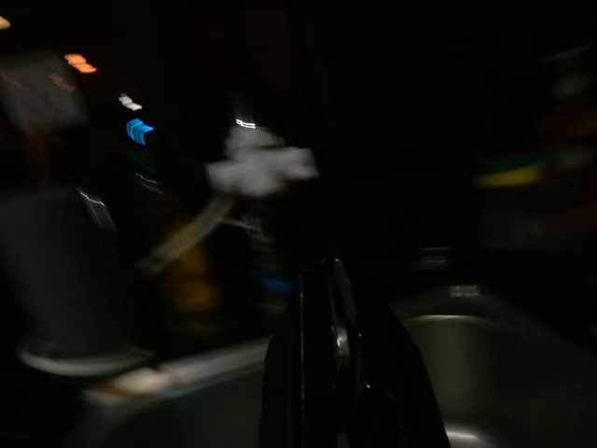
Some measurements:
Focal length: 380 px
[INFO] the point at (175, 287) depth estimate: 19.7 in
[INFO] the point at (60, 123) depth (from camera): 18.4 in
[INFO] closer to camera (the point at (287, 177) vs the point at (60, 362)): the point at (287, 177)
[INFO] the point at (221, 359) depth (from camera): 18.0 in
[INFO] measured depth of the point at (150, 420): 16.8 in
